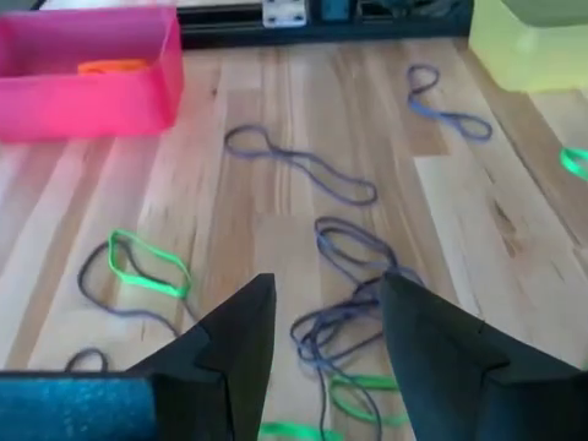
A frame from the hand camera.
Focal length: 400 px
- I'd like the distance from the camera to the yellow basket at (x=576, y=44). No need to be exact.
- ~0.35 metres.
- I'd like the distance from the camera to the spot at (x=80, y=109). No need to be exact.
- ~0.34 metres.
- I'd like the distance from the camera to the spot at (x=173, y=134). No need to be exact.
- ~0.37 metres.
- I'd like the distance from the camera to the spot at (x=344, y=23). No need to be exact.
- ~0.46 metres.
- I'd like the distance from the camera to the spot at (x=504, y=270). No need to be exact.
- ~0.26 metres.
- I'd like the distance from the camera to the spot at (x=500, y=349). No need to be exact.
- ~0.06 metres.
